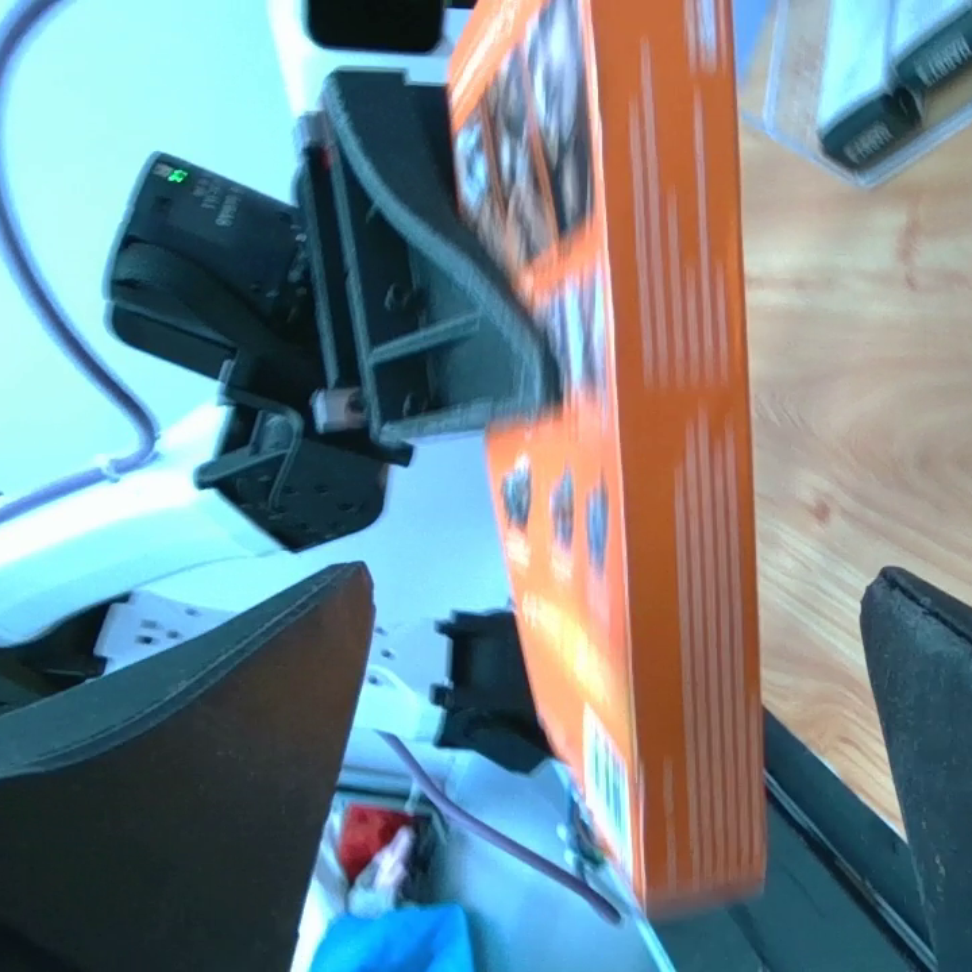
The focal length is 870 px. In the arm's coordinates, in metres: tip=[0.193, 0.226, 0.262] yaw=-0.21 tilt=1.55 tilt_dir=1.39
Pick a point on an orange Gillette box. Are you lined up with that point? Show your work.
Orange Gillette box: pixel (591, 83)
Going straight down, the gripper lands at: (610, 583)
Error right in the image ≈ 0.053 m, after correcting for the viewing angle (in raw pixels, the point is left of the landing spot)
Error up in the image ≈ 0.050 m
Image right, in the arm's axes = (cos(yaw), sin(yaw)) = (cos(-0.21), sin(-0.21)) = (0.978, -0.208)
Image up, in the arm's axes = (-sin(yaw), cos(yaw)) = (0.208, 0.978)
Move = error right * image right + error up * image up = 0.053 * (0.978, -0.208) + 0.050 * (0.208, 0.978) = (0.062, 0.038) m
Goal = tip + move = (0.193, 0.226) + (0.062, 0.038) = (0.255, 0.264) m
Distance to move = sqrt(0.062^2 + 0.038^2) = 0.073 m
Lined up (within 0.02 m)? 0.073 >= 0.02, so no
